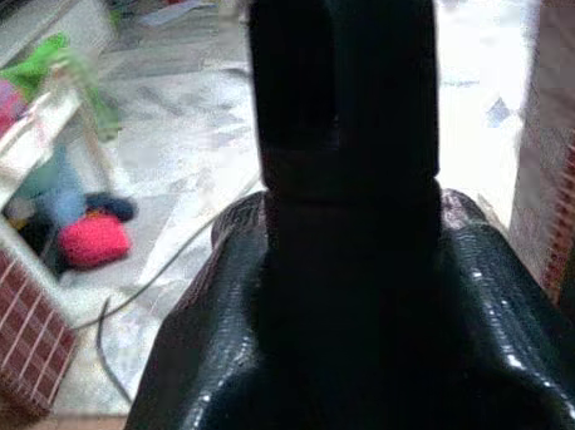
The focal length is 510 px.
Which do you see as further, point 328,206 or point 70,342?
point 70,342

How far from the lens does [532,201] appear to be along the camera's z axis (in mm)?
669

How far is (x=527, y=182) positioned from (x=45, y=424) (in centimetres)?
94.8

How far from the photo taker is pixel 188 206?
132.1cm

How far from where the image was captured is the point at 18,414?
1.006m

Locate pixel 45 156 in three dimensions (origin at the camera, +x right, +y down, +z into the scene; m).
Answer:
(-0.514, -0.126, 1.087)

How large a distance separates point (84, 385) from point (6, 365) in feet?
0.529

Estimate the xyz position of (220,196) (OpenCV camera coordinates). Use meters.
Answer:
(-0.173, -0.049, 1.322)

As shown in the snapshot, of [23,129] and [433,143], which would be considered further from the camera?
[23,129]

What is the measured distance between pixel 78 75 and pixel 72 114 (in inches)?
3.68

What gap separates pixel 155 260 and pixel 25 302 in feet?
1.015

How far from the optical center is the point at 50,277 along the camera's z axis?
1.101m

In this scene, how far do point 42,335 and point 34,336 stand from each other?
0.019m

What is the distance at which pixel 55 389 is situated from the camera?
3.347 feet

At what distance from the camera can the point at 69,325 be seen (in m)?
1.079

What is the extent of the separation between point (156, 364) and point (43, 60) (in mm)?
1197

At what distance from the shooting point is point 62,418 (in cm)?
99.2

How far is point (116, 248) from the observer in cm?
121.5

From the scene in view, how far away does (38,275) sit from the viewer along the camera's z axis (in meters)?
1.034

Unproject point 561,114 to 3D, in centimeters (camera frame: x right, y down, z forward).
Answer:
(30.4, -11.1, 54.9)

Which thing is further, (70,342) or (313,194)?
(70,342)
